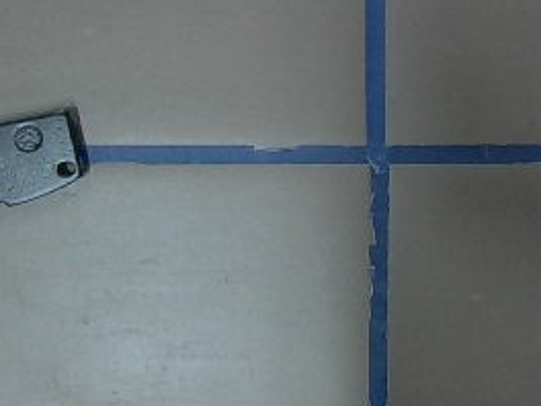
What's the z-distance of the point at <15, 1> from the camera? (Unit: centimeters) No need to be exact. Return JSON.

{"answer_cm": 49}

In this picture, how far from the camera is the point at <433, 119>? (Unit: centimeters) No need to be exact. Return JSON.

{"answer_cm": 48}

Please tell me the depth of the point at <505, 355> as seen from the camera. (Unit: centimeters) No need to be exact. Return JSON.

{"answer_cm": 49}

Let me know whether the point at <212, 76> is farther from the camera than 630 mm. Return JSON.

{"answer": false}

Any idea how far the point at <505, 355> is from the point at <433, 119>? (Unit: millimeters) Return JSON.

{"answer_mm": 129}

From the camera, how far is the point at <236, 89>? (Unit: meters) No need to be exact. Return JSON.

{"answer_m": 0.49}

